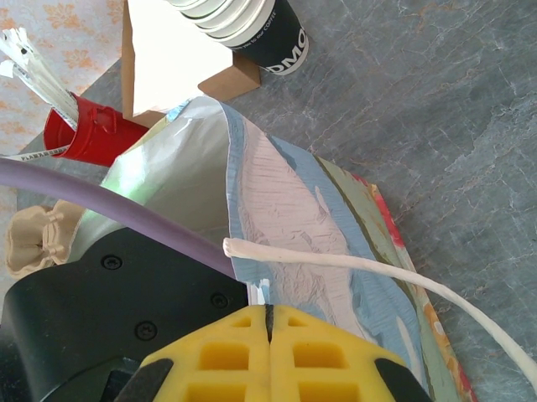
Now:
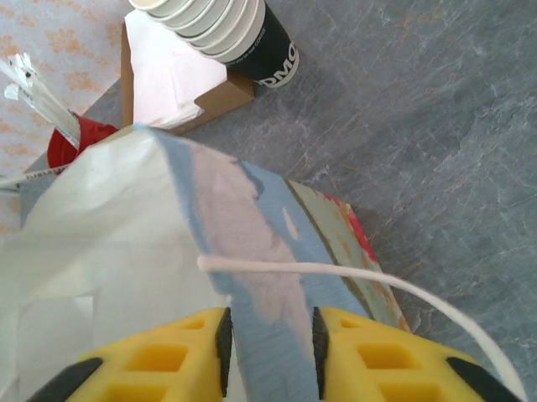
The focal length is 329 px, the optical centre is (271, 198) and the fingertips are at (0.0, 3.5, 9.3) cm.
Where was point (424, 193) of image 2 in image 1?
[433, 193]
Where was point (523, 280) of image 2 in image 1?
[531, 288]
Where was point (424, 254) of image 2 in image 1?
[430, 255]
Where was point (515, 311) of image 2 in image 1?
[521, 318]
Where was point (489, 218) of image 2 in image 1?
[500, 222]
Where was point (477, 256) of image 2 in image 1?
[485, 261]
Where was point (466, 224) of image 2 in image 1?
[476, 227]
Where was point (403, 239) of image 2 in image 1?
[408, 240]
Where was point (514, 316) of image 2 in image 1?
[520, 324]
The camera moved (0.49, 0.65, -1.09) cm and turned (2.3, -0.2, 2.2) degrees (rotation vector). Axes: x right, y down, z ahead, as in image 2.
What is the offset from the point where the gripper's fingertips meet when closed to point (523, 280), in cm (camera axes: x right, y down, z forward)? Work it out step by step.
Same point in image 1: (531, 288)
Lens distortion: small, but there's too little parallax to triangulate reliably
Estimated depth ≈ 26.2 cm
Right of the camera ≈ 20.3 cm
Down from the camera ≈ 6.7 cm
From the fingertips = (right, down, depth) - fingertips = (20.3, 6.7, 26.2) - (0.0, 3.5, 9.3) = (20.3, 3.2, 16.9) cm
Would closing now pinch that exact spot? no
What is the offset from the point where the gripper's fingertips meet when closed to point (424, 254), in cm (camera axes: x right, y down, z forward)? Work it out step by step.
Same point in image 1: (430, 255)
Lens distortion: small
Without the rotation = (430, 255) rotated by (-2.3, 0.2, -2.2) degrees = (435, 263)
Parallax in x = 435 - 424 = 11 px
Pixels from centre = 435 - 271 = 164 px
Depth = (focal length * move right - pixels from centre * move ahead) / parallax = (329 * 0.49 - 164 * (-1.09)) / 11 = (161.21 - (-178.76)) / 11 = 339.97 / 11 = 30.9 cm
Right of the camera = (x - centre x) * depth / focal length = (424 - 271) * 30.9 / 329 = 14.4 cm
Down from the camera = (y - centre y) * depth / focal length = (254 - 198) * 30.9 / 329 = 5.3 cm
From the fingertips = (right, down, depth) - fingertips = (14.4, 5.3, 30.9) - (0.0, 3.5, 9.3) = (14.4, 1.8, 21.6) cm
Would closing now pinch that exact spot? no
